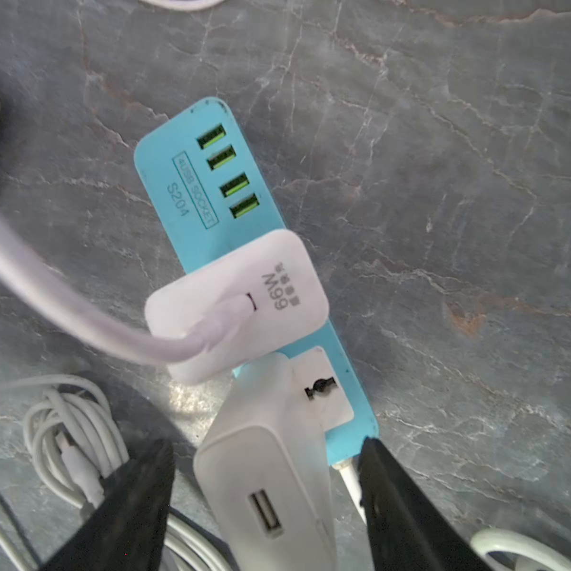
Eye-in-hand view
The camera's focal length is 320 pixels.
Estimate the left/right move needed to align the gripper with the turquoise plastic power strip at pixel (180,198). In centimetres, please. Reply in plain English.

The arm's lateral step to align the jaws with the turquoise plastic power strip at pixel (180,198) is 3.7 cm left.

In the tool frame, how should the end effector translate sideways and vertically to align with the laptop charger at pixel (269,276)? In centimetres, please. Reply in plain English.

The sideways and vertical offset from the gripper's axis to the laptop charger at pixel (269,276) is 0.2 cm right and 4.2 cm up.

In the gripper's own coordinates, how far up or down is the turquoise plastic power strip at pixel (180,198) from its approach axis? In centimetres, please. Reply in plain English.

For the arm to point straight at the turquoise plastic power strip at pixel (180,198), its up/down shift in gripper coordinates is 5.4 cm up.

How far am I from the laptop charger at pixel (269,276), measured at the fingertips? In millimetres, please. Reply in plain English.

The gap from the gripper tips to the laptop charger at pixel (269,276) is around 52 mm.

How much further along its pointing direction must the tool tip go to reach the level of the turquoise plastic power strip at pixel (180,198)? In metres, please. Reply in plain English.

The axial distance from the jaws to the turquoise plastic power strip at pixel (180,198) is 0.077 m.

